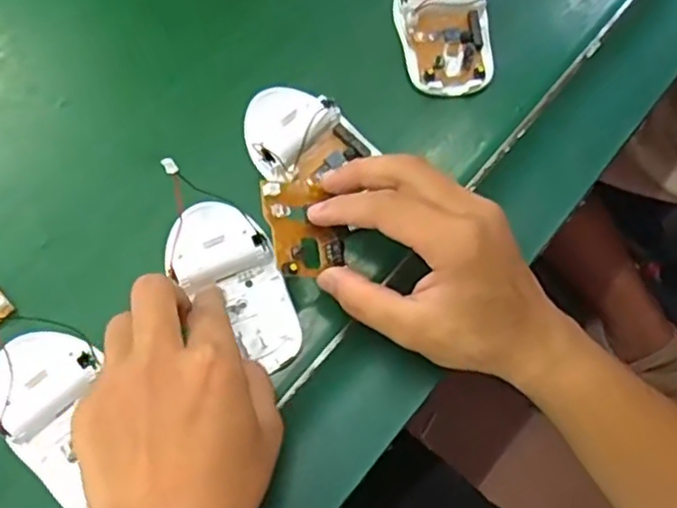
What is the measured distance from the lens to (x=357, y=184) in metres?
0.338

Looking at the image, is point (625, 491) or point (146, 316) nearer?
point (146, 316)

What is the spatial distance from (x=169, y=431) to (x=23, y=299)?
147mm

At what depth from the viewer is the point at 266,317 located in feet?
1.175

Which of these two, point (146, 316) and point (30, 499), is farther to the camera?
point (30, 499)

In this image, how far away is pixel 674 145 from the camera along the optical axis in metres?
0.733

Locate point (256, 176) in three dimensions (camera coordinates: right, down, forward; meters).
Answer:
(-0.047, -0.044, 0.389)

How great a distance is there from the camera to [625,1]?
18.15 inches

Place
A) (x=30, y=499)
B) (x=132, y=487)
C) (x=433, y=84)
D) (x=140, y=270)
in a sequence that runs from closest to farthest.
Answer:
(x=132, y=487) → (x=30, y=499) → (x=140, y=270) → (x=433, y=84)

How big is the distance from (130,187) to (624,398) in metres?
0.288

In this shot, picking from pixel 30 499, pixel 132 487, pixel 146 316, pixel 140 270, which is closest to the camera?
pixel 132 487

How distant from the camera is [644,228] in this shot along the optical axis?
1029 millimetres

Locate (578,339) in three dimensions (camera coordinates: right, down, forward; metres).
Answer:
(0.119, 0.042, 0.330)

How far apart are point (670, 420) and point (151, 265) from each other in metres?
0.278

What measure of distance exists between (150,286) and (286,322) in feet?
0.269

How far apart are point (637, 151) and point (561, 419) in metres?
0.515

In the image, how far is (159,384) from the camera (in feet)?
0.885

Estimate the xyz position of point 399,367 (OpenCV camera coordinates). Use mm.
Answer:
(32, 58, 346)

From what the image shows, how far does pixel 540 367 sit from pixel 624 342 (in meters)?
0.753

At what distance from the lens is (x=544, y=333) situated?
31.7 centimetres

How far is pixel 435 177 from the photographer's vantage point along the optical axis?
1.051ft

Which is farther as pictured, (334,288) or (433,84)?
(433,84)

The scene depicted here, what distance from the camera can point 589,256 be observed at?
95.6 centimetres
